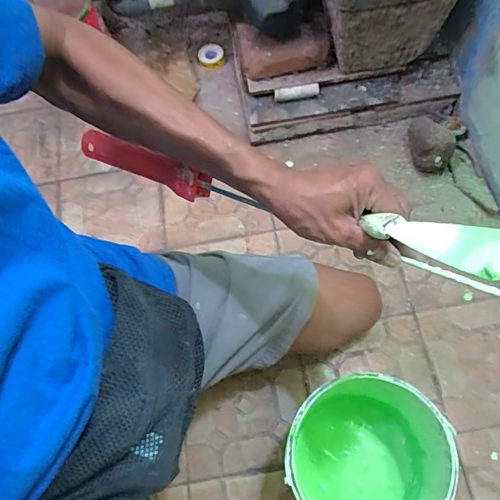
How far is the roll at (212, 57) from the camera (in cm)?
91.1
